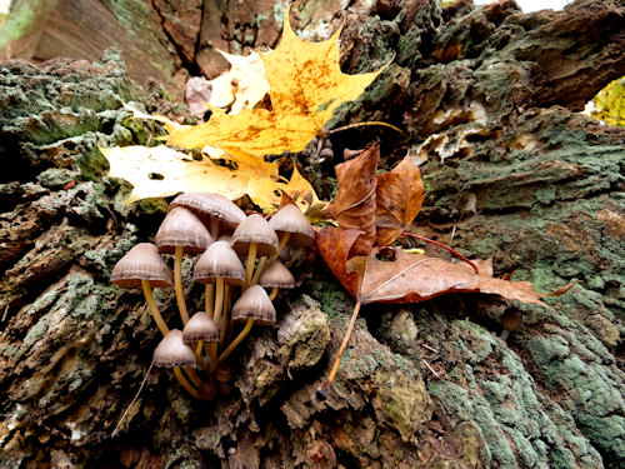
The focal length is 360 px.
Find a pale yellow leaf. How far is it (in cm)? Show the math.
Location: (198, 175)
Endpoints: (110, 165), (313, 190)
Apparent size = sqrt((313 - 110)^2 + (190 - 165)^2) = 205 px
Actual size ≈ 11.7 cm
Distance = focal length * actual size / apparent size = 360 * 11.7 / 205 = 20.5 cm
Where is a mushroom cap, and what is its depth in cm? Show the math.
Location: (210, 206)
Endpoints: (175, 198), (244, 216)
Apparent size = sqrt((244 - 175)^2 + (216 - 198)^2) = 71 px
Actual size ≈ 3.3 cm
Distance = focal length * actual size / apparent size = 360 * 3.3 / 71 = 16.7 cm
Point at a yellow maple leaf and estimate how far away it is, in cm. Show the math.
Location: (291, 101)
Endpoints: (181, 146), (386, 64)
Apparent size = sqrt((386 - 181)^2 + (146 - 64)^2) = 221 px
Actual size ≈ 12.1 cm
Distance = focal length * actual size / apparent size = 360 * 12.1 / 221 = 19.7 cm
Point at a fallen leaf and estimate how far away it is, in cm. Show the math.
Location: (409, 275)
Endpoints: (321, 255), (539, 298)
Apparent size = sqrt((539 - 321)^2 + (298 - 255)^2) = 222 px
Actual size ≈ 10.8 cm
Distance = focal length * actual size / apparent size = 360 * 10.8 / 222 = 17.5 cm
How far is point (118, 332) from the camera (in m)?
0.176
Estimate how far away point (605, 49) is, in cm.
27.4
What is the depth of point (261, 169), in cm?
22.7
